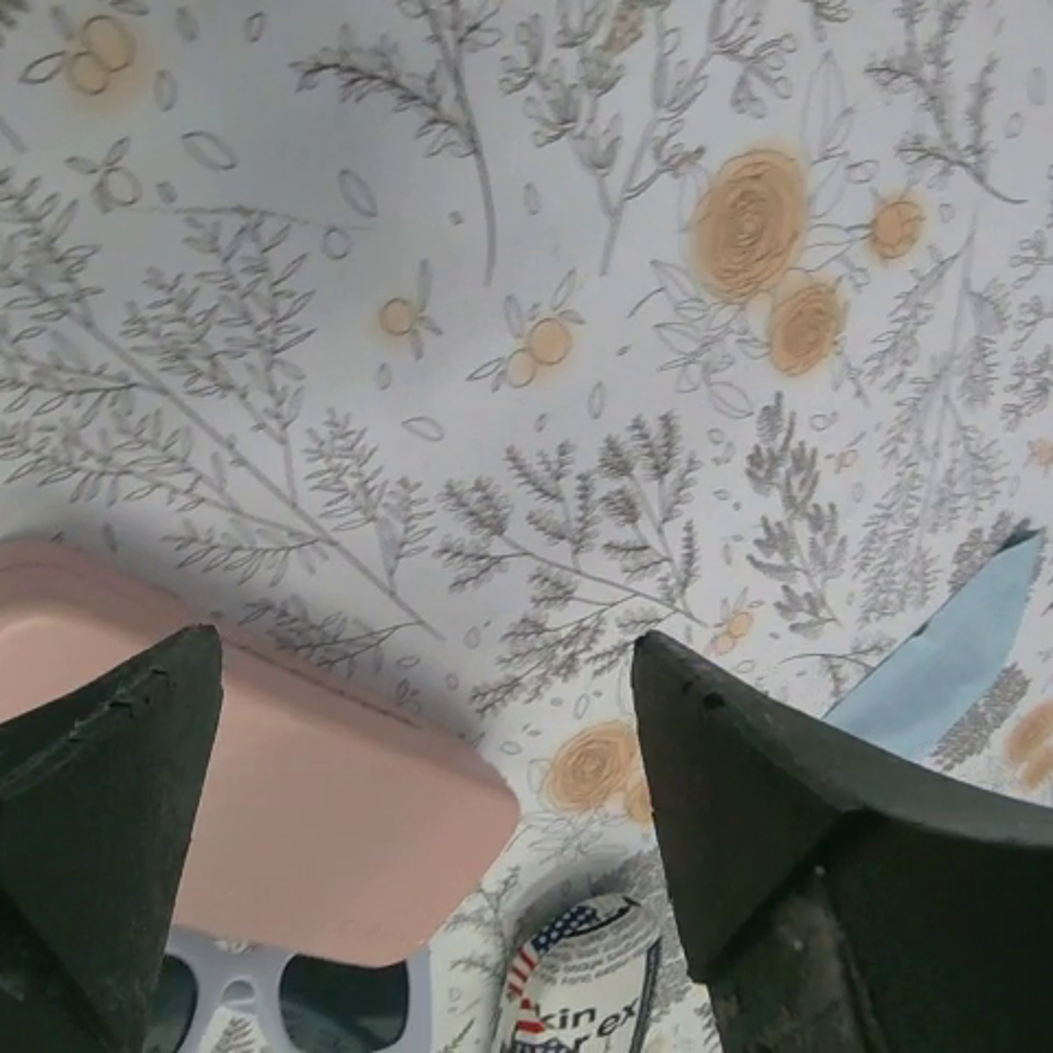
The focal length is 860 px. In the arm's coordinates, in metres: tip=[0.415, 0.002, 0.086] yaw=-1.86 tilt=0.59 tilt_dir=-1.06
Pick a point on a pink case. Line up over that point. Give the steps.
Pink case: at (277, 768)
Spot straight below the gripper: (298, 491)
Error right in the image ≈ -0.017 m
Error up in the image ≈ -0.057 m
Image right, in the arm's axes = (cos(yaw), sin(yaw)) = (cos(-1.86), sin(-1.86)) = (-0.285, -0.958)
Image up, in the arm's axes = (-sin(yaw), cos(yaw)) = (0.958, -0.285)
Move = error right × image right + error up × image up = -0.017 × (-0.285, -0.958) + (-0.057) × (0.958, -0.285) = (-0.050, 0.033) m
Goal = tip + move = (0.415, 0.002) + (-0.050, 0.033) = (0.365, 0.035) m
Distance to move = √((-0.050)² + 0.033²) = 0.060 m
Lined up before moving (within 0.02 m)? 0.060 ≥ 0.02, so no
